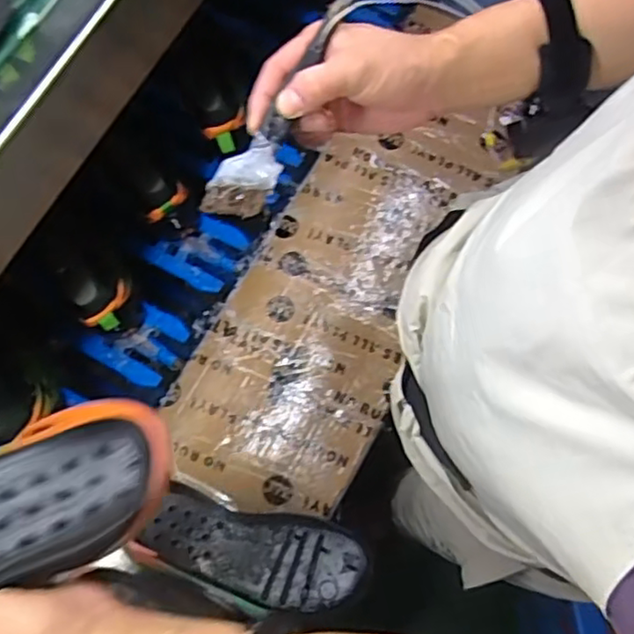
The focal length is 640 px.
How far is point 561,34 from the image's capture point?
43.1 cm

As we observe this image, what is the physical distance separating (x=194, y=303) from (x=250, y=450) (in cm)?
37.9

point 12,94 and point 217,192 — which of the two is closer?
point 217,192

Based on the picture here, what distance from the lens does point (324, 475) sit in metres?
0.744

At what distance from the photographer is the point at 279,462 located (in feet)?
2.472

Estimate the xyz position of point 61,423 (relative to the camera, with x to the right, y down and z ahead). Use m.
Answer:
(-0.161, 0.067, 0.418)

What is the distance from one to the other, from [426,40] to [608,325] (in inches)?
10.79

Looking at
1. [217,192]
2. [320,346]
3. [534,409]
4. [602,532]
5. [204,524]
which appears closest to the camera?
[602,532]

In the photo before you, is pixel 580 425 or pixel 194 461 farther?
pixel 194 461

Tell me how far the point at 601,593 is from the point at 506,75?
33.6cm

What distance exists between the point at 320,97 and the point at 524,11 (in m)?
0.159

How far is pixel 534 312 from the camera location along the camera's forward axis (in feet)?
0.928

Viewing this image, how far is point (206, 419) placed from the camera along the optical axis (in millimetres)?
774

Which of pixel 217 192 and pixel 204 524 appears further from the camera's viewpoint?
pixel 204 524

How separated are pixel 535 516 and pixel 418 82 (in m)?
0.286

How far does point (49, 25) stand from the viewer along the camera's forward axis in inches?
18.86

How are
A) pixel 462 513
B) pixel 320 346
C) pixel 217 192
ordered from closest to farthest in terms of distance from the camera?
pixel 217 192 → pixel 462 513 → pixel 320 346

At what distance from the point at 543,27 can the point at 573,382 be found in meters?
0.284

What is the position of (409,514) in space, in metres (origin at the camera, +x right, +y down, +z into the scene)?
(0.121, 0.257, 0.831)

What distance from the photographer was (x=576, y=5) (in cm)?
43.4

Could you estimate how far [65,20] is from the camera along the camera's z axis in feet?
1.545

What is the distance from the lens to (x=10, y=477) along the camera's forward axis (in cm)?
40.9

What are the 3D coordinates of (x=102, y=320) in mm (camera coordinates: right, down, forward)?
(-244, 4, 753)
